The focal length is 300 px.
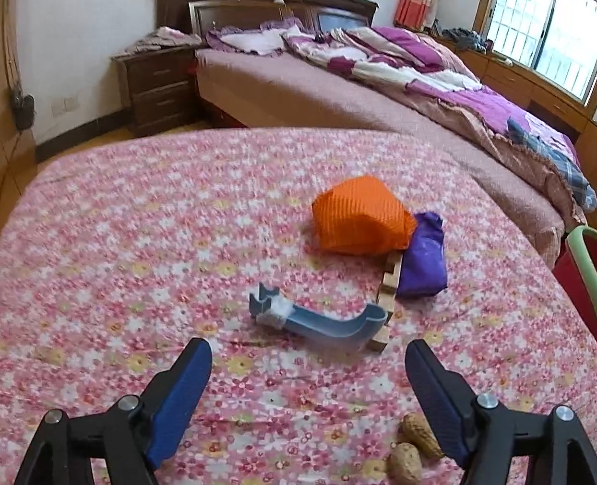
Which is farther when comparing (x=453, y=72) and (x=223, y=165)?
(x=453, y=72)

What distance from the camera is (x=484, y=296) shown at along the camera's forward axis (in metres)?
0.195

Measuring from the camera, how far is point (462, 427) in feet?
0.191

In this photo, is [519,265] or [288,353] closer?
[288,353]

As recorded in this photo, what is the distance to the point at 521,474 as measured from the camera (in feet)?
0.314

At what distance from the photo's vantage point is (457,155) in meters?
0.676

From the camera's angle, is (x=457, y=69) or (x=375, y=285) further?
(x=457, y=69)

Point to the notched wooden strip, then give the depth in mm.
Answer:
(389, 300), 178 mm

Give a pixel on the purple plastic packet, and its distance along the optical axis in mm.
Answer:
(423, 258), 190 mm

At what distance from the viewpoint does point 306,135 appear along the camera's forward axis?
34.4 cm

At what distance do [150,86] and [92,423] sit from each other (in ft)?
5.692

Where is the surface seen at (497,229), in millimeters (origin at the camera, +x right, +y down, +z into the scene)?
(211, -18, 263)

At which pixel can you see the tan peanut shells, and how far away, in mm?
(411, 447), 110 mm

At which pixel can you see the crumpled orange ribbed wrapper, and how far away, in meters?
[361,221], 0.188 meters

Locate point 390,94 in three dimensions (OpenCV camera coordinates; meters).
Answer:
(0.330, -0.550, 0.948)

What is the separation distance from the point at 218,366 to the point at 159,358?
0.034 meters

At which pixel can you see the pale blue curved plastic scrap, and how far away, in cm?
[325, 323], 15.5 cm

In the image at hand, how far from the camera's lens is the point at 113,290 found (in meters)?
0.167

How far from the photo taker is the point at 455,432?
0.060 meters

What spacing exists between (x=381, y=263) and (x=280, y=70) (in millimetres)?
1175

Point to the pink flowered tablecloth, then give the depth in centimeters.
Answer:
(122, 253), 19.0 centimeters

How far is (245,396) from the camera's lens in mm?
133

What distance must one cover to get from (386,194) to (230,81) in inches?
51.46
